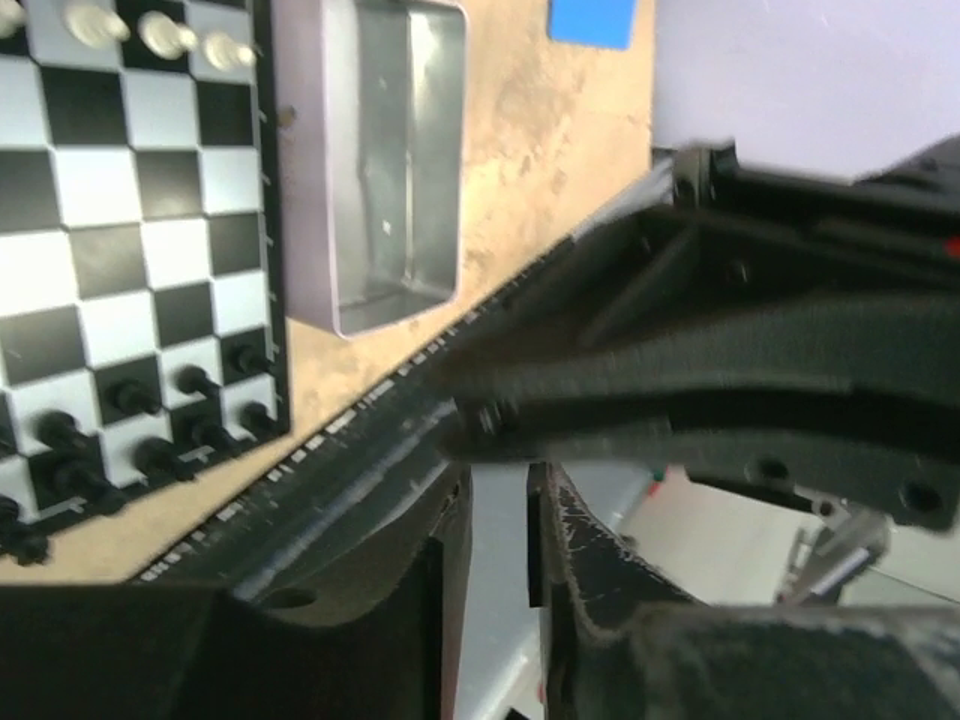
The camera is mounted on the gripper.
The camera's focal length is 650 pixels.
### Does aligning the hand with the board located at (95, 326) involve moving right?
no

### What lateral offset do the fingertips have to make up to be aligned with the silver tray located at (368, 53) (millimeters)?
left 100 mm

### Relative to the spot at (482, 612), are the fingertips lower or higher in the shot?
higher

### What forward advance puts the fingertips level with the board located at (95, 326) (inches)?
approx. 5.0 in

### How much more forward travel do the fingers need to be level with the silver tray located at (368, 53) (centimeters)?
approx. 32.7 cm

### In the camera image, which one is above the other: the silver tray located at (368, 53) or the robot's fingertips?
the silver tray located at (368, 53)

